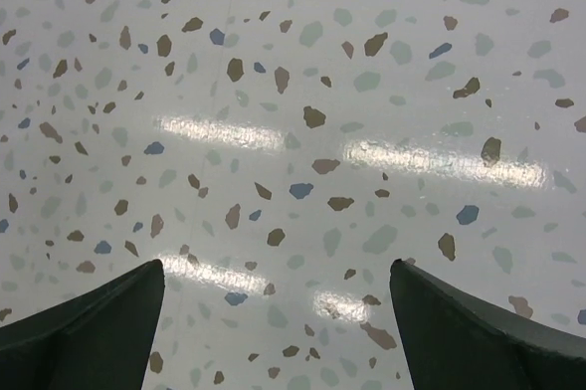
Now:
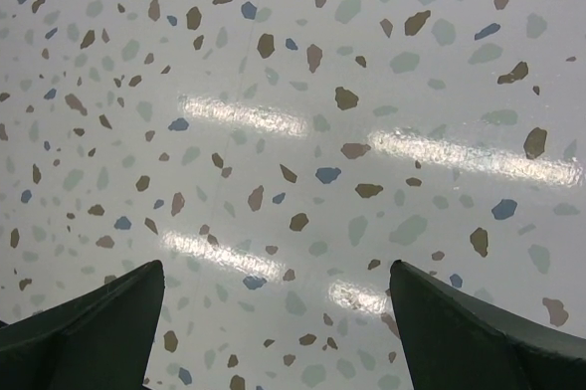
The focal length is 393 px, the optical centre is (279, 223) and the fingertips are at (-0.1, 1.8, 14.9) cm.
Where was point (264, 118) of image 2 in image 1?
[237, 139]
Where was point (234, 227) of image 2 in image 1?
[213, 245]
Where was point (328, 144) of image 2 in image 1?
[300, 161]
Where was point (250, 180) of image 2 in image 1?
[226, 199]
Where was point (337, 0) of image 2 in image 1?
[301, 25]
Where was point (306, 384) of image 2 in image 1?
out of view
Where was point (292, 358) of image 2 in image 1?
[276, 371]
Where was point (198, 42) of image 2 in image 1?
[169, 68]
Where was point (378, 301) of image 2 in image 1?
[356, 310]
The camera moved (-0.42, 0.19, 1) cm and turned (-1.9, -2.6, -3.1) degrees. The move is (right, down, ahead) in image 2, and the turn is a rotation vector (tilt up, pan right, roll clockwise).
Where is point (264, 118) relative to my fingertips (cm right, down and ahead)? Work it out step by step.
Same point in image 1: (237, 139)
Lens distortion: small
Without the rotation = (237, 139) rotated by (1.9, 2.6, 3.1) degrees = (260, 124)
Shift in y = 124 - 118 = 6 px, too small to triangulate
Depth by eye ≈ 30.6 cm
Right of the camera = (x - centre x) × depth / focal length = (264 - 279) × 30.6 / 393 = -1.2 cm
Down from the camera = (y - centre y) × depth / focal length = (118 - 223) × 30.6 / 393 = -8.2 cm
Offset = (right, down, depth) - fingertips = (-1.2, -8.2, 30.6) - (-0.1, 1.8, 14.9) = (-1.1, -10.0, 15.7) cm
Between the fingers? no
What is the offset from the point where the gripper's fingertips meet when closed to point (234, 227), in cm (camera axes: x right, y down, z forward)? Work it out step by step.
Same point in image 1: (213, 245)
Lens distortion: small
Without the rotation = (213, 245) rotated by (1.9, 2.6, 3.1) degrees = (231, 229)
Shift in x = 231 - 234 = -3 px, too small to triangulate
Depth by eye ≈ 31.7 cm
Right of the camera = (x - centre x) × depth / focal length = (234 - 279) × 31.7 / 393 = -3.6 cm
Down from the camera = (y - centre y) × depth / focal length = (227 - 223) × 31.7 / 393 = 0.3 cm
Offset = (right, down, depth) - fingertips = (-3.6, 0.3, 31.7) - (-0.1, 1.8, 14.9) = (-3.5, -1.5, 16.8) cm
Between the fingers? no
